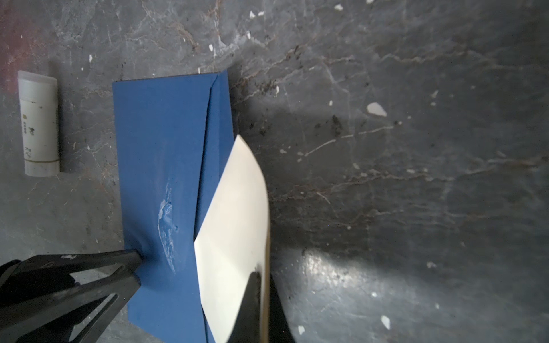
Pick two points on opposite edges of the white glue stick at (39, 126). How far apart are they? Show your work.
Actual size ≈ 9.6 cm
Edges: (37, 74), (41, 176)
Size in the image = √((41 - 37)² + (176 - 74)²) = 102 px
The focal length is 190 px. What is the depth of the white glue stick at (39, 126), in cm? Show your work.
Depth = focal length · actual size / size in the image = 190 · 9.6 / 102 = 17.9 cm
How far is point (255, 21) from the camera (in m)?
0.111
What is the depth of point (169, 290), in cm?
16.7
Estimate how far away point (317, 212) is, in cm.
11.1
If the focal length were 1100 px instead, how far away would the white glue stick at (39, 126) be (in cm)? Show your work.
Depth = focal length · actual size / size in the image = 1100 · 9.6 / 102 = 103.5 cm
